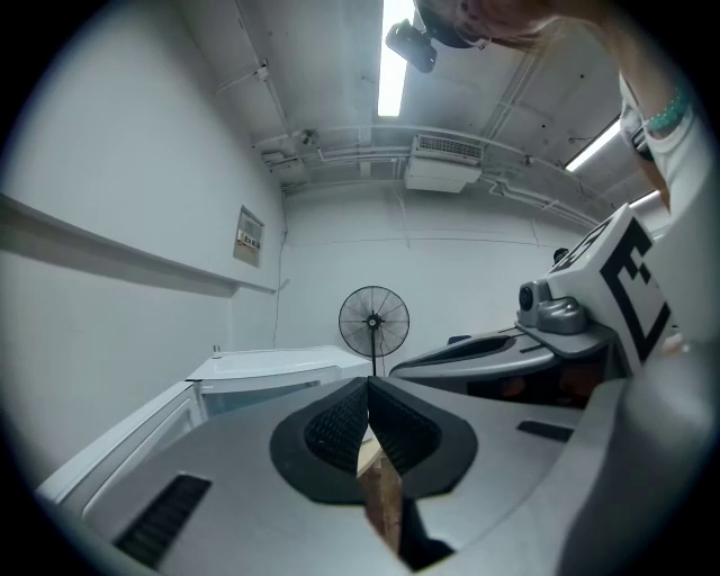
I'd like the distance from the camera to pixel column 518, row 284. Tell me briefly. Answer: Maybe 2.13 m.
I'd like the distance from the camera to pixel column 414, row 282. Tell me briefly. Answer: Maybe 2.15 m.
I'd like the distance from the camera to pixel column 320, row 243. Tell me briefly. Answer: Maybe 2.24 m.
